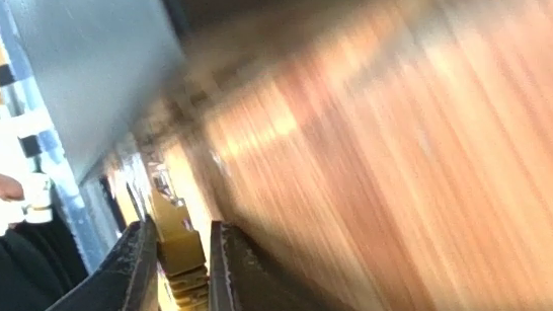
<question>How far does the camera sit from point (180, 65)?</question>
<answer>5.2 cm</answer>
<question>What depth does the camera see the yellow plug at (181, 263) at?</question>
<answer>13.8 cm</answer>
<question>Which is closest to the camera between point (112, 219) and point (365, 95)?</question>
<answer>Point (365, 95)</answer>
